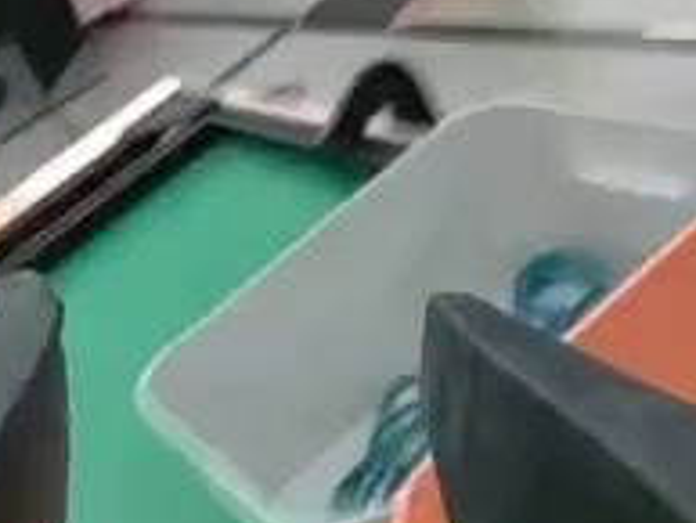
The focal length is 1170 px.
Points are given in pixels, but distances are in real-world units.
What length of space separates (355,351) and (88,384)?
17.4 centimetres

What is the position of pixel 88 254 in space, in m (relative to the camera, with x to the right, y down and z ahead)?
(-0.169, -0.004, 0.747)

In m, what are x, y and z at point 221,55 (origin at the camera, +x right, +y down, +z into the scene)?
(-0.370, -0.598, 3.360)

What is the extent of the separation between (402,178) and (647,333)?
0.454ft

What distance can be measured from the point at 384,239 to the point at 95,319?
22.8cm

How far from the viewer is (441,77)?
2.71 meters

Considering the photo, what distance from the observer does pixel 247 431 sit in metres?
0.50

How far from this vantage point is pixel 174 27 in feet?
12.23

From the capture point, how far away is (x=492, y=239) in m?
0.53

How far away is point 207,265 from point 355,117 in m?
0.12

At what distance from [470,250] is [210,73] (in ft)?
9.29

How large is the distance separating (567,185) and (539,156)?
18 millimetres

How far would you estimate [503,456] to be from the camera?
9.4cm

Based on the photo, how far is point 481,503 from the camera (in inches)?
3.89

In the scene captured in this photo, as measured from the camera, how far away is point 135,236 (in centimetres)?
73.8

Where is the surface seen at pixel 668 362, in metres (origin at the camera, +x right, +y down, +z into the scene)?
(0.104, 0.032, 0.420)

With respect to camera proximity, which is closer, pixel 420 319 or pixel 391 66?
pixel 420 319

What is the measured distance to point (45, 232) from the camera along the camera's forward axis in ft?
2.51

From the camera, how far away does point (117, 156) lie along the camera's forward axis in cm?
80.7
